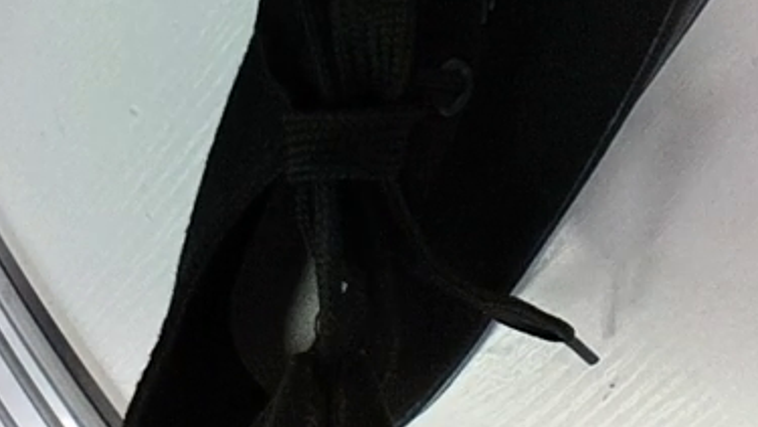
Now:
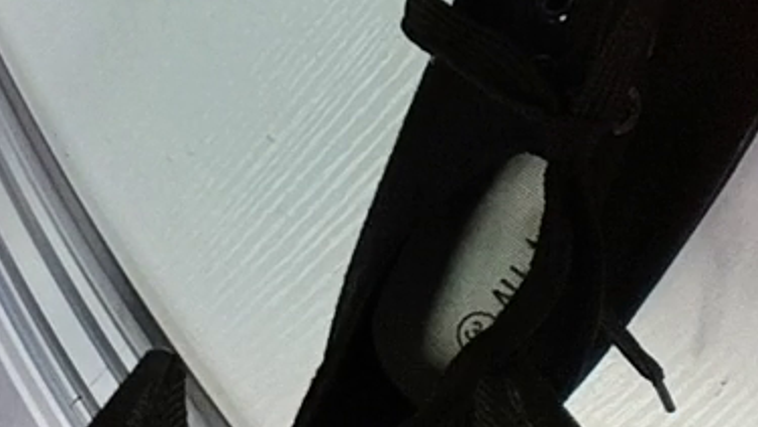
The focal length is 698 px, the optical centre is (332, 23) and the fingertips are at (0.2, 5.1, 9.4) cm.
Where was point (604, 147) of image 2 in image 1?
[426, 131]
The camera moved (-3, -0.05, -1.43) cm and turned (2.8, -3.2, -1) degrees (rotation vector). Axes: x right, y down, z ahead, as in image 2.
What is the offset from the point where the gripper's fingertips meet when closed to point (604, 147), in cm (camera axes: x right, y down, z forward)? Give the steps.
In image 1: (426, 131)
Lens distortion: too large to triangulate
Depth by eye ≈ 12.8 cm
Right of the camera ≈ 5.3 cm
Down from the camera ≈ 2.4 cm
Offset = (right, down, depth) − fingertips = (5.3, 2.4, 12.8) − (0.2, 5.1, 9.4) = (5.1, -2.7, 3.4) cm
Between the fingers? no
